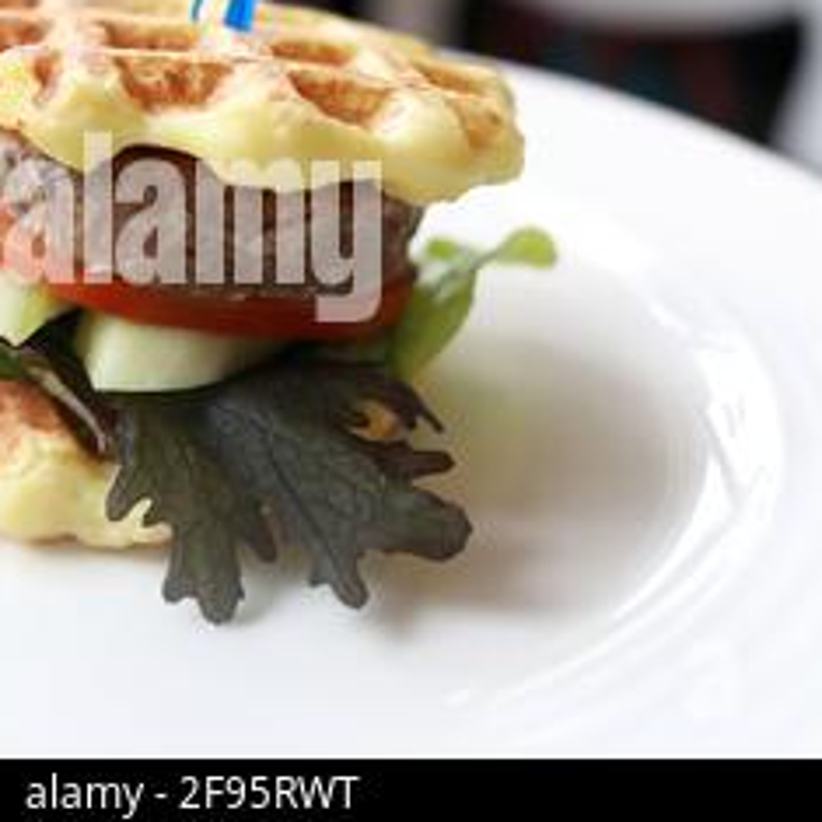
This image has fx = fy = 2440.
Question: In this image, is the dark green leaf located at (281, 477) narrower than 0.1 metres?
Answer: yep

